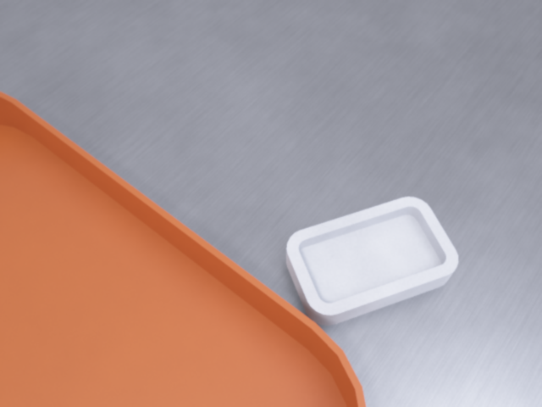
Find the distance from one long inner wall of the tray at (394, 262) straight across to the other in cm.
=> approximately 3.2 centimetres
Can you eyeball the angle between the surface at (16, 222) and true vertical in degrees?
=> approximately 90°
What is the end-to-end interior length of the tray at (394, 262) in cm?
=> approximately 6.2 centimetres
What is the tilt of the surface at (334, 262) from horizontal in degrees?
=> approximately 0°
